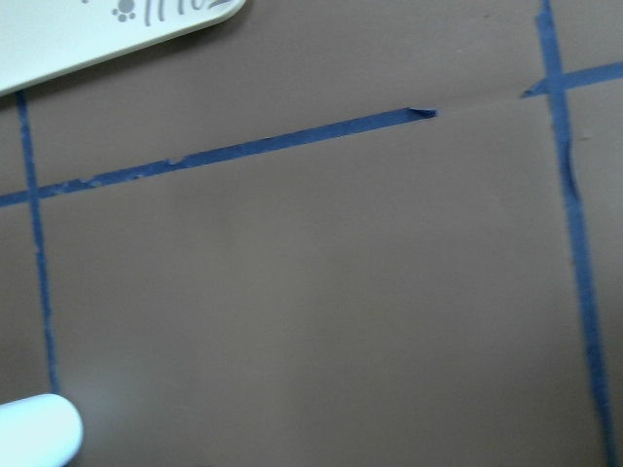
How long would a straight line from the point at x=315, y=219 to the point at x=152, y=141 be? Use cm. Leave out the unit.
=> 14.2
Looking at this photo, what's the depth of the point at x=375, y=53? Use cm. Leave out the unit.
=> 30.8
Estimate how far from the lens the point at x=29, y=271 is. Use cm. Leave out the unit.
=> 37.2
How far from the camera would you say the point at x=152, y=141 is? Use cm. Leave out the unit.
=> 34.6
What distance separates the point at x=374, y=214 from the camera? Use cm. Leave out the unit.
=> 30.9
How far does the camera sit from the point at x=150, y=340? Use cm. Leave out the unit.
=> 34.7
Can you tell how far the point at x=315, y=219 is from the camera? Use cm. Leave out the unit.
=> 31.8
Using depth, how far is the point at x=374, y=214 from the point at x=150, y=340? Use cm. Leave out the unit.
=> 19.7
